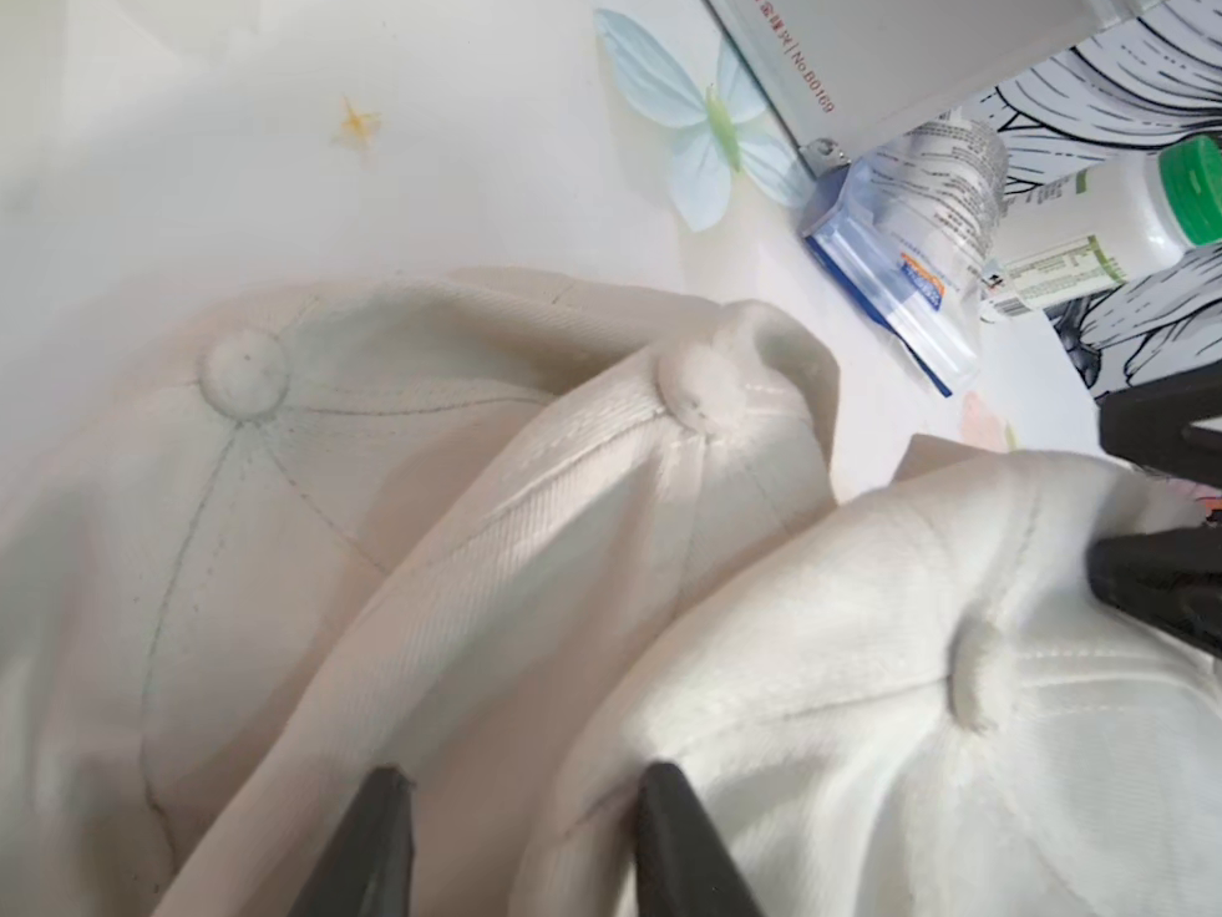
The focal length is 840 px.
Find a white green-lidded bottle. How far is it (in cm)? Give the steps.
Position in the image: (1101, 227)
Edges: (1082, 170), (1123, 282)
Size in the image = sqrt((1123 - 1082)^2 + (282 - 170)^2) = 119 px
True size: about 4.8 cm
Distance = focal length * true size / size in the image = 840 * 4.8 / 119 = 33.9 cm
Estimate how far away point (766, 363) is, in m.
0.147
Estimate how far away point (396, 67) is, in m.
0.248
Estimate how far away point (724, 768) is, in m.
0.101
